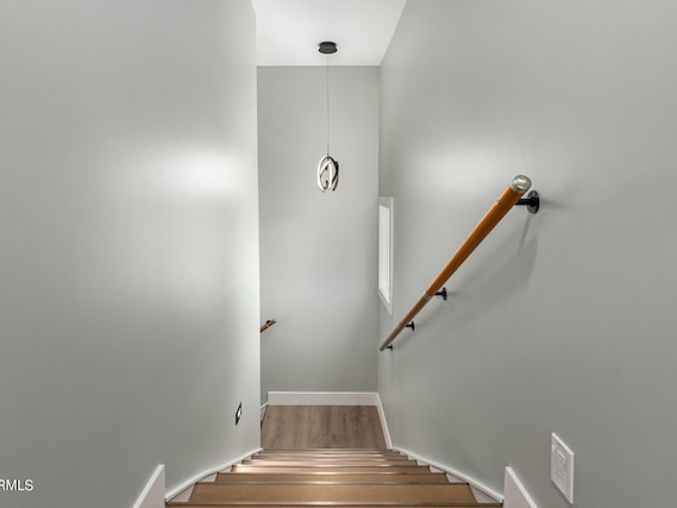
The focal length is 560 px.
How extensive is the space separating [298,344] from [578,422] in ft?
15.3

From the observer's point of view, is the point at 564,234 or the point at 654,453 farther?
the point at 564,234

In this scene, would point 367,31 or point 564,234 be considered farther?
point 367,31

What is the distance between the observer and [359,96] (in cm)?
546

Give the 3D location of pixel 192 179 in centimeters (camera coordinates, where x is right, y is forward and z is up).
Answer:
(-54, 205, 28)

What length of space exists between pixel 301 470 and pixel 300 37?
3.33 meters

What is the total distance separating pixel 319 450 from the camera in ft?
13.8

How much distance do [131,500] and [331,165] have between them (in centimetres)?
415

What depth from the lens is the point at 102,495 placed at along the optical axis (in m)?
1.29

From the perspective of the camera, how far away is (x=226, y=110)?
106 inches

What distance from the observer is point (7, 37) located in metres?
0.88

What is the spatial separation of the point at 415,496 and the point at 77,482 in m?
1.29

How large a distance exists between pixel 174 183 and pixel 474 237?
38.2 inches

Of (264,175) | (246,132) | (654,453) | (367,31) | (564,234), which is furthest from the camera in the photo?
(264,175)

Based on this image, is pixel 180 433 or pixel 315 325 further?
pixel 315 325

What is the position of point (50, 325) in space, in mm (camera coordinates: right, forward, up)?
(-533, 1020, -132)

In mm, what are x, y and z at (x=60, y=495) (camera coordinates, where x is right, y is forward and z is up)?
(-547, 1084, -475)

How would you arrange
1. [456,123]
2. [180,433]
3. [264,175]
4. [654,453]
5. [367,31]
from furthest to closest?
[264,175] > [367,31] > [456,123] > [180,433] > [654,453]

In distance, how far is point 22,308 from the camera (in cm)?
93

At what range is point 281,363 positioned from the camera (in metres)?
5.75

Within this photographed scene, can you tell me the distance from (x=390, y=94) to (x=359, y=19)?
2.25 feet

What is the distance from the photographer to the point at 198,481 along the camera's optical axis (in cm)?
218

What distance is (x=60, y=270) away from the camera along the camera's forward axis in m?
1.05
